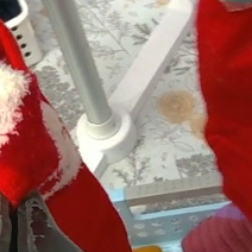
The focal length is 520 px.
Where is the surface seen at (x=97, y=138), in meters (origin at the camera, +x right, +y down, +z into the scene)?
(-0.029, 0.012, 0.511)

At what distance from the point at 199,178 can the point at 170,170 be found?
10.1 centimetres

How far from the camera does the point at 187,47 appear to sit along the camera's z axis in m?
0.591

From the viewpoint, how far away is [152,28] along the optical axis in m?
0.618

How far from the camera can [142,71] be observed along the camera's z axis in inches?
22.71

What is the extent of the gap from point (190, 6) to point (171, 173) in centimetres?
21.7

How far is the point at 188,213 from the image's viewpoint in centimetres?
43.0

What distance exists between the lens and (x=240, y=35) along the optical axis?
170 mm

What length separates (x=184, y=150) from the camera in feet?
1.702

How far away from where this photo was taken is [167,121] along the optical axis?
0.540 m

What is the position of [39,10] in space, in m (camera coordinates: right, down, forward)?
(-0.116, -0.154, 0.679)

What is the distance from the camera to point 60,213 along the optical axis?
0.142m

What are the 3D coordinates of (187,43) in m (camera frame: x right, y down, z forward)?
(0.064, -0.091, 0.595)

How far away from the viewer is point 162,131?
53.5cm
